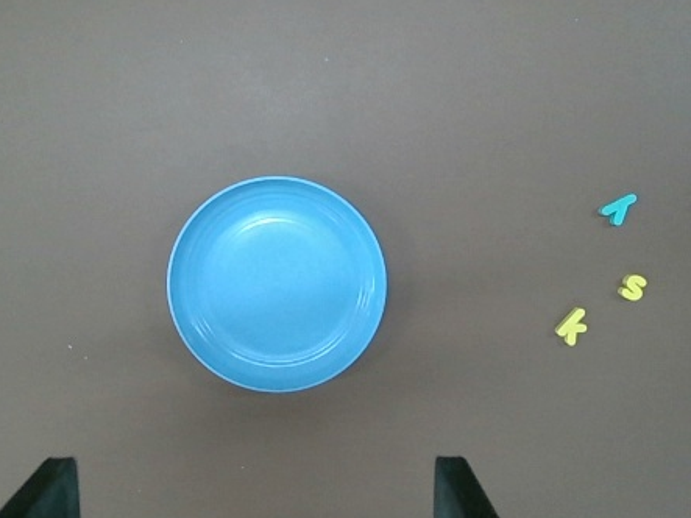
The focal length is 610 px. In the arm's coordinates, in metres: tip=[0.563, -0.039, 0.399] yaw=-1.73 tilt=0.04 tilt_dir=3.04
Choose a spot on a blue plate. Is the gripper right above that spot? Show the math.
Blue plate: pixel (276, 273)
Spot straight below the gripper: (284, 254)
Offset right in the image ~ -0.007 m
Offset up in the image ~ -0.017 m
Image right, in the arm's axes = (cos(yaw), sin(yaw)) = (cos(-1.73), sin(-1.73)) = (-0.159, -0.987)
Image up, in the arm's axes = (-sin(yaw), cos(yaw)) = (0.987, -0.159)
Move = offset right * image right + offset up * image up = -0.007 * (-0.159, -0.987) + (-0.017) * (0.987, -0.159) = (-0.016, 0.010) m
Target = tip + move = (0.563, -0.039) + (-0.016, 0.010) = (0.547, -0.029) m
Length of the move = sqrt((-0.016)**2 + 0.010**2) = 0.019 m
Lined up (within 0.02 m)? 0.019 < 0.02, so yes
